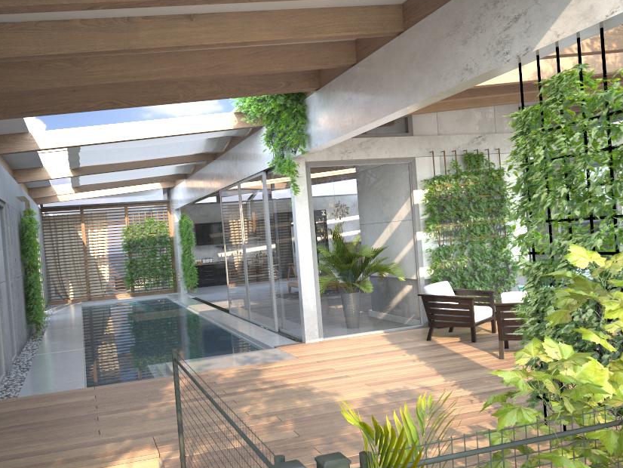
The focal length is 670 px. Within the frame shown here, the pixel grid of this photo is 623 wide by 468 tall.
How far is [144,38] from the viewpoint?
218 inches

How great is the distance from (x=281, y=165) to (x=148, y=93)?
251cm

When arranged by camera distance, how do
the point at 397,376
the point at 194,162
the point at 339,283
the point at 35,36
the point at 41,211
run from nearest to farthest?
1. the point at 35,36
2. the point at 397,376
3. the point at 339,283
4. the point at 194,162
5. the point at 41,211

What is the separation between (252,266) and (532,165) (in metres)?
8.33

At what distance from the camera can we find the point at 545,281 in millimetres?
4782

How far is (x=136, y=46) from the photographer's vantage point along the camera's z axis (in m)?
5.52

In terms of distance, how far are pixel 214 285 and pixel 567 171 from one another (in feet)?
67.1

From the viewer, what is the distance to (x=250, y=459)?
4.81m

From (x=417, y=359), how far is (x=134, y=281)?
1569 cm

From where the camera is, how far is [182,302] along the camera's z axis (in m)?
18.5

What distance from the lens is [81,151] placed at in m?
12.4

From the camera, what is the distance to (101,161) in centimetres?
1316

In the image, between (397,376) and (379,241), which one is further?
(379,241)

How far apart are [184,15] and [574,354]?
15.1 ft

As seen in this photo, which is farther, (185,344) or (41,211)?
(41,211)

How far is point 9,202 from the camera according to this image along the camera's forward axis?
1120cm

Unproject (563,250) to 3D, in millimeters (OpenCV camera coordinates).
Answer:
(1647, 112, 4412)

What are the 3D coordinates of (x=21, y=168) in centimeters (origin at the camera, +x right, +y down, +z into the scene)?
(-592, -133, 1357)

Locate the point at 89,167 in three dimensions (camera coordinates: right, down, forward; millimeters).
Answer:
(-4694, -1394, 14070)

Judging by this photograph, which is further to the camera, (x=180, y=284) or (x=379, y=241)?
(x=180, y=284)

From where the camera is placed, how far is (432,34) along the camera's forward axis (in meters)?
5.81

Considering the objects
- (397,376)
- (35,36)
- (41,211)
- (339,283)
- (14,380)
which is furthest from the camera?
(41,211)

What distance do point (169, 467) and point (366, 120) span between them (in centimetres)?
412
